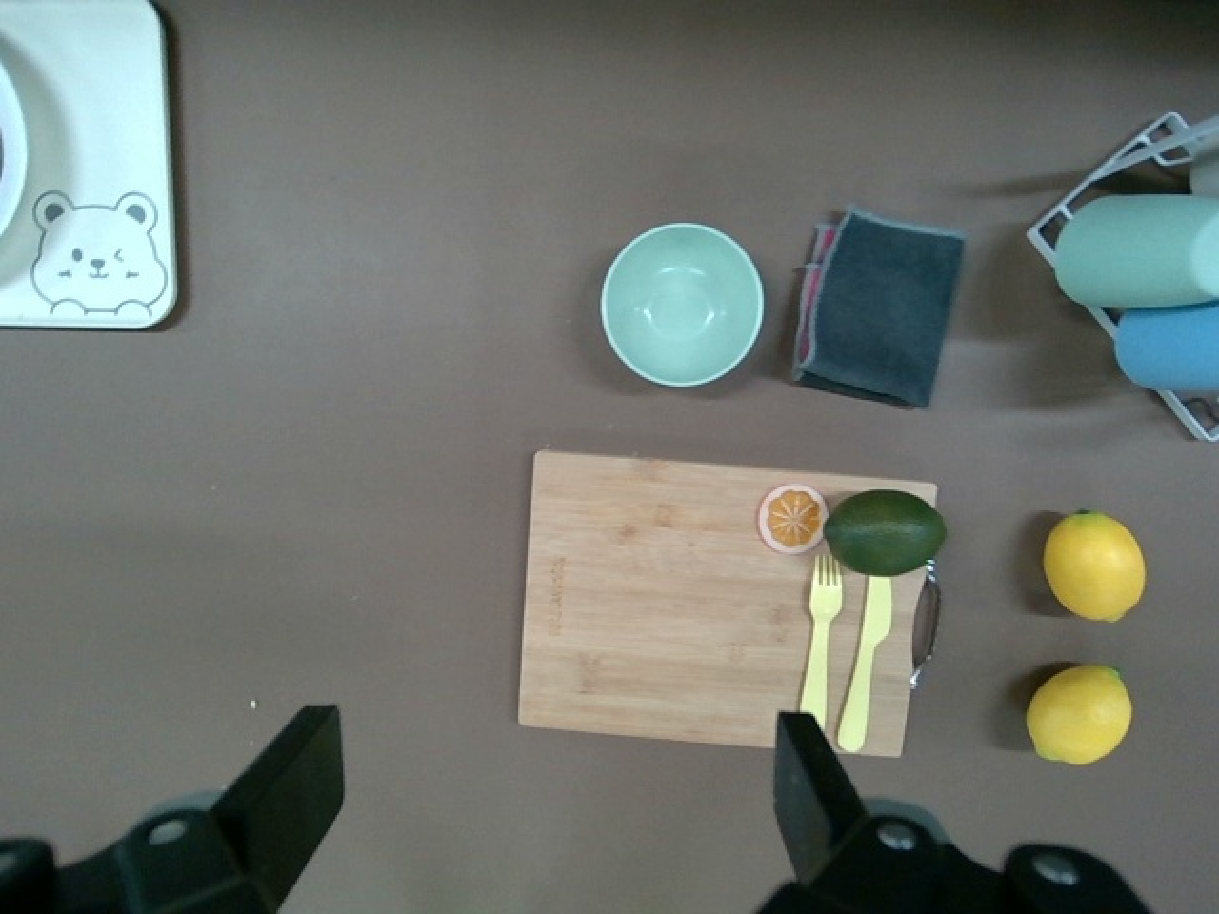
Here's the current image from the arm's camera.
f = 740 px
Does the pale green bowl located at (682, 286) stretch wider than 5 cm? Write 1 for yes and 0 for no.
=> 1
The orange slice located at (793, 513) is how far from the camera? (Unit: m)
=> Looks like 0.599 m.
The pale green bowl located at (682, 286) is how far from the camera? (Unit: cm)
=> About 58.6 cm.
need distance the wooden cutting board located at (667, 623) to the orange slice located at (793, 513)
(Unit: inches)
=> approx 5.5 in
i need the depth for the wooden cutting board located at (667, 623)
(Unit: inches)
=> Depth: 24.3 in.
